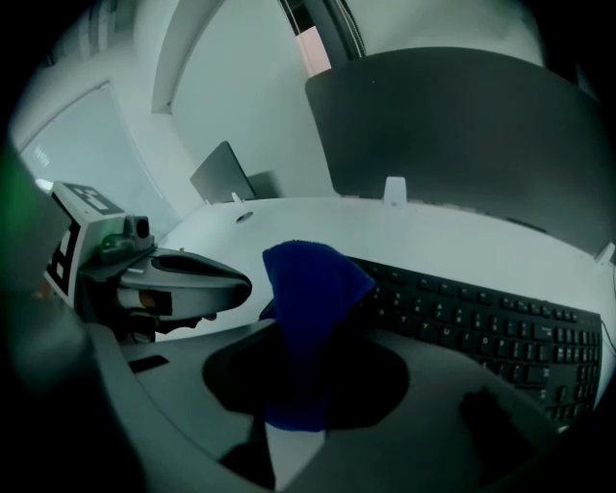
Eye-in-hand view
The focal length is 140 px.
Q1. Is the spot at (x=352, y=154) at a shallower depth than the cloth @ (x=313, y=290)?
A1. No

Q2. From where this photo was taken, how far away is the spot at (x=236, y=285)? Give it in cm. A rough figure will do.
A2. About 11 cm

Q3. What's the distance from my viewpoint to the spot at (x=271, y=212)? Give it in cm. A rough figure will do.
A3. About 41 cm

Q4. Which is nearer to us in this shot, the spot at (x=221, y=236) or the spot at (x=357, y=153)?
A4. The spot at (x=357, y=153)

